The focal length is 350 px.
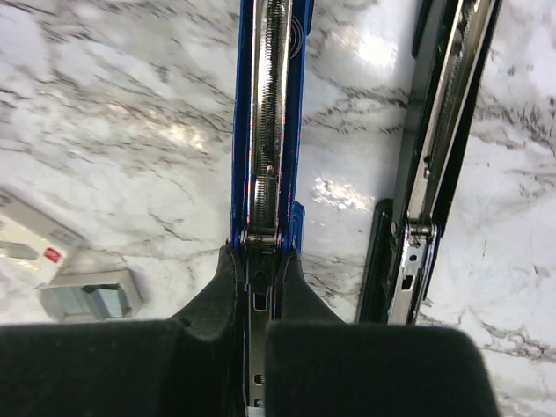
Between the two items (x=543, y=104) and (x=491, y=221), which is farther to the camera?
(x=491, y=221)

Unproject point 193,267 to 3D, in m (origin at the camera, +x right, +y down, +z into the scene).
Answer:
(-0.053, 0.037, 0.217)

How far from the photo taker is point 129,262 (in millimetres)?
217

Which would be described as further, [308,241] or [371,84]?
[308,241]

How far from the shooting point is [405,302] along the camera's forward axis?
18.9 cm

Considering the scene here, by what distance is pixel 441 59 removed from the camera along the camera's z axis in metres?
0.134

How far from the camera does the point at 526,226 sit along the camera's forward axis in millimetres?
194

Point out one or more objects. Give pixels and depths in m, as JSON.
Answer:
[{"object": "black metal stapler", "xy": [437, 130], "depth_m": 0.147}]

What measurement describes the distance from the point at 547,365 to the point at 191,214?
0.270 meters

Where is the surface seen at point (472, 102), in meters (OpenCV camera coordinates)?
(0.081, -0.044, 0.141)

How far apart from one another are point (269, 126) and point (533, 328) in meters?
0.232

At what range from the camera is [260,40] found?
0.113 m

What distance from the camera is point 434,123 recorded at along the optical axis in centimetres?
14.6

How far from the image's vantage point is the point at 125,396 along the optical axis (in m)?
0.030

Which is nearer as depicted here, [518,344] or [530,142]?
[530,142]

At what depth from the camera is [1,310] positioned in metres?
0.240

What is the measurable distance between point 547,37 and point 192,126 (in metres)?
0.170

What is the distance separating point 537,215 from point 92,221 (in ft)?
0.842
